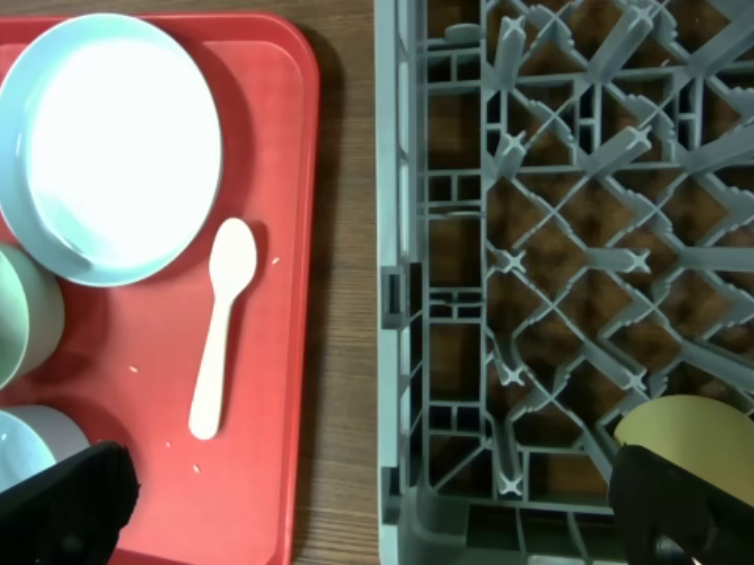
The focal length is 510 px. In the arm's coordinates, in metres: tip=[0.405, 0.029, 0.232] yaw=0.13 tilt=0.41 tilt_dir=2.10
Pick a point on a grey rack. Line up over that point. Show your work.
Grey rack: at (473, 507)
Going straight down, the gripper lands at: (431, 319)
Offset right in the picture ≈ 0.028 m
Offset up in the picture ≈ -0.118 m
Picture right, in the arm's axes = (cos(yaw), sin(yaw)) = (cos(0.13), sin(0.13)) = (0.992, 0.130)
Picture up, in the arm's axes = (-sin(yaw), cos(yaw)) = (-0.130, 0.992)
Move = offset right * picture right + offset up * picture up = 0.028 * (0.992, 0.130) + (-0.118) * (-0.130, 0.992) = (0.043, -0.113) m
Target = tip + move = (0.405, 0.029) + (0.043, -0.113) = (0.448, -0.084) m
Length of the move = sqrt(0.043^2 + (-0.113)^2) = 0.121 m
Lined up before moving (within 0.02 m)? 0.121 >= 0.02, so no
